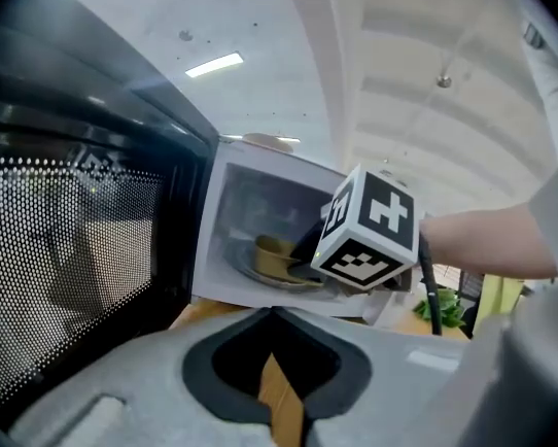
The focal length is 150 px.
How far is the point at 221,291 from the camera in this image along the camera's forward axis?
0.219m

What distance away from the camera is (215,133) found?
0.490ft

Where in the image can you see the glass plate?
(241, 271)

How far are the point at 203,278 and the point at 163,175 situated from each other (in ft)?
0.523

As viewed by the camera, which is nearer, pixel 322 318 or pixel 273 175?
pixel 322 318

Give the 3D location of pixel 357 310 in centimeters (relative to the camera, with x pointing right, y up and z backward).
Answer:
(16.1, -17.3, -26.9)

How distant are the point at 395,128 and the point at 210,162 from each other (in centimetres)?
476.3

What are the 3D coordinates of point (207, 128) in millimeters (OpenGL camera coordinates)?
(-68, 93, -130)

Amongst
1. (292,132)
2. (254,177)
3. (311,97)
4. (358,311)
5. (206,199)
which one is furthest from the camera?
(292,132)

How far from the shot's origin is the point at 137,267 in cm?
10.3

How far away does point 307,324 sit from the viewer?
0.073 meters

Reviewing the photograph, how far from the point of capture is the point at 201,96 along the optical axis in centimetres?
345.9

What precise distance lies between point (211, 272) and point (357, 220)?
0.220m

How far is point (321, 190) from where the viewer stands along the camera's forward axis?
0.694ft

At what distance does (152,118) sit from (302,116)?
4.791m

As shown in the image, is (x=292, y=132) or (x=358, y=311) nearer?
(x=358, y=311)

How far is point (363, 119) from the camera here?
326.6 cm

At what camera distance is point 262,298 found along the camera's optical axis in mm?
233

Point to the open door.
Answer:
(44, 249)
